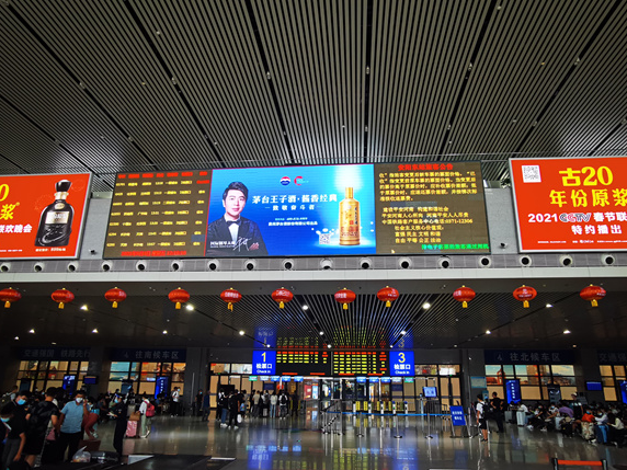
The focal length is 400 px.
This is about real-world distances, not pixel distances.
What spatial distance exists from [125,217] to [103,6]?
154 inches

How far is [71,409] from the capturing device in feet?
23.1

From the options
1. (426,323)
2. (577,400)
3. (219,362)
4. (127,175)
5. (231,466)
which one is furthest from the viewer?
(219,362)

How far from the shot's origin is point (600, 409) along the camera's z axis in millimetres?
13480

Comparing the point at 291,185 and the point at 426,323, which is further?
the point at 426,323

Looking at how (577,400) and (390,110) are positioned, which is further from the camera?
(577,400)

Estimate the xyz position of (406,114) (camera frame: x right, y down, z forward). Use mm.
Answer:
(1989, -2545, 8808)

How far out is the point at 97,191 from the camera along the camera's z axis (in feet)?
40.5

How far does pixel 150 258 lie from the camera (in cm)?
862

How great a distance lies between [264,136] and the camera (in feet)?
31.7

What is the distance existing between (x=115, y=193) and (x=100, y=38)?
305 cm

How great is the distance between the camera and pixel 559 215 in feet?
26.5

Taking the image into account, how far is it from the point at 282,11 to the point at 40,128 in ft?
21.1

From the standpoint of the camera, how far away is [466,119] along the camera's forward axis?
8924 millimetres

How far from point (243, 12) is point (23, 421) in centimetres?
717

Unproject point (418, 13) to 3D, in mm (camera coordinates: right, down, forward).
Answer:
(1692, -3534, 6763)

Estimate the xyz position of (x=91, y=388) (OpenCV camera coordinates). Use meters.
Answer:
(-13.87, 9.65, 24.63)

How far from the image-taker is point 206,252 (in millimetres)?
8436

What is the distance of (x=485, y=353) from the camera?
969 inches

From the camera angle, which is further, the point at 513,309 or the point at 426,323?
the point at 426,323

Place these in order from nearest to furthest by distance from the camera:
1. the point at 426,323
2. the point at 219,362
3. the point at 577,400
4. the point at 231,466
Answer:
1. the point at 231,466
2. the point at 426,323
3. the point at 577,400
4. the point at 219,362

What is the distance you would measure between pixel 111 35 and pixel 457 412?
590 inches

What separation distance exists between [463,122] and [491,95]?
848 mm
